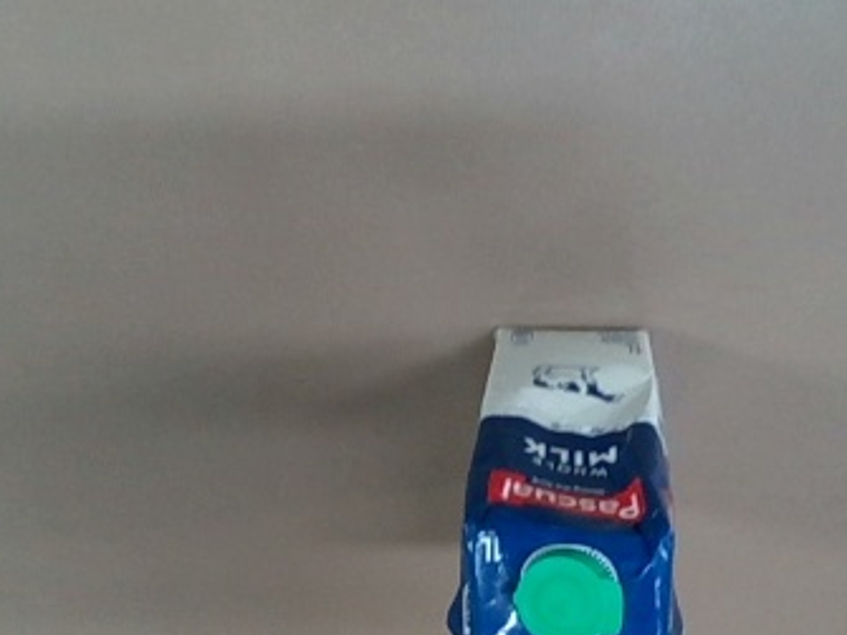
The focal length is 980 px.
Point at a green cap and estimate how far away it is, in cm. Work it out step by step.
Position in the image: (567, 598)
Endpoints: (514, 598), (623, 598)
Size in the image = 623 - 514 = 109 px
True size ~ 3.4 cm
Distance from the camera = focal length * true size / size in the image = 980 * 3.4 / 109 = 30.6 cm
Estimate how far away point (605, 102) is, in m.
0.440
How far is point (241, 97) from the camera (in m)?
0.448
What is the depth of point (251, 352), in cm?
49.6
